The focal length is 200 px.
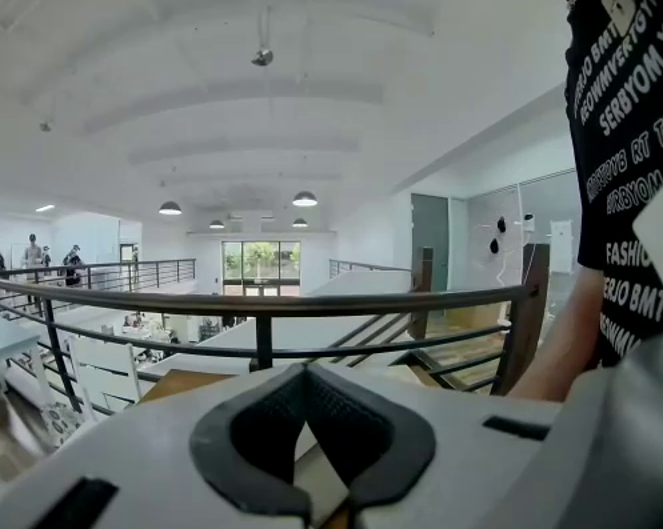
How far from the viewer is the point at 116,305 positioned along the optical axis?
585 mm

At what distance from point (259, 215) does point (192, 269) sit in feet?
10.623

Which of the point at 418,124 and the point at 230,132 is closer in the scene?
the point at 418,124

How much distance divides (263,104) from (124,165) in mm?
3938

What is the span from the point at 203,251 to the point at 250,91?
5.738 m

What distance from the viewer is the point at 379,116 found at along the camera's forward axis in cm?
319.9

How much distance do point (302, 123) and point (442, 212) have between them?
3.273 m

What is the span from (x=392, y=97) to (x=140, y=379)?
417.7 centimetres

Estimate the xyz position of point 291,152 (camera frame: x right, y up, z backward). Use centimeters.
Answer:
(-86.3, 260.3, -424.6)

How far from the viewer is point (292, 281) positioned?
23.591ft

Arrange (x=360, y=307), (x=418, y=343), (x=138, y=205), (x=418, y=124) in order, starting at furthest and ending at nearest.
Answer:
(x=138, y=205) → (x=418, y=124) → (x=418, y=343) → (x=360, y=307)

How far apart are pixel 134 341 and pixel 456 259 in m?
4.880

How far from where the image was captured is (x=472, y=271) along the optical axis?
3867mm

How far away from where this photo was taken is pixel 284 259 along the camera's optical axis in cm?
709.1

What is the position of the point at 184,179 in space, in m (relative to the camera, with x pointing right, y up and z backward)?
(-4.105, 2.501, -4.584)

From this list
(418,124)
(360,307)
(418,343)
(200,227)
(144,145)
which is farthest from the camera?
(200,227)

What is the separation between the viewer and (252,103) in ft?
8.812

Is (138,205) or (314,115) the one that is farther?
(138,205)

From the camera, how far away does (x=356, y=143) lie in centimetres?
415.5

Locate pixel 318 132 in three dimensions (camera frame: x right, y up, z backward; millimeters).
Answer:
(-206, 2715, -3721)

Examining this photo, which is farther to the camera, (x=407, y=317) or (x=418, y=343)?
(x=407, y=317)

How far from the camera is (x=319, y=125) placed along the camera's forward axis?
3.513m

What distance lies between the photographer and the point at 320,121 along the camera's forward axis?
3.394 metres
